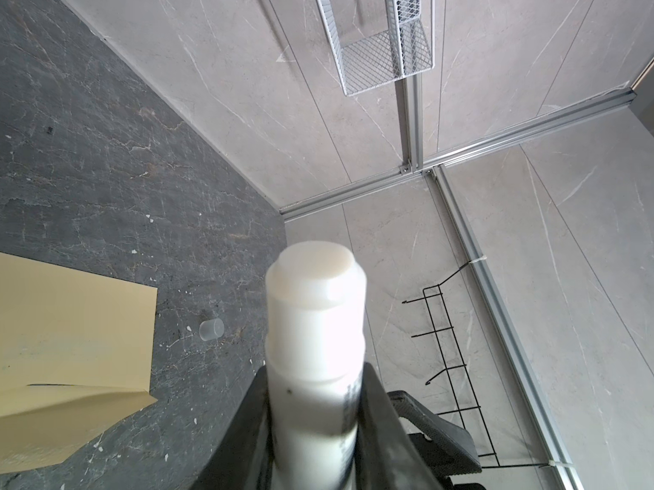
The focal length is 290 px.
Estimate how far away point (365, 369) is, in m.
0.078
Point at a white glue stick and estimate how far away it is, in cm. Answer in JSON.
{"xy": [314, 278], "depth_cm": 6.0}
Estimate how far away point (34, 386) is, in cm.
22.4
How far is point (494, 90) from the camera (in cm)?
64.3
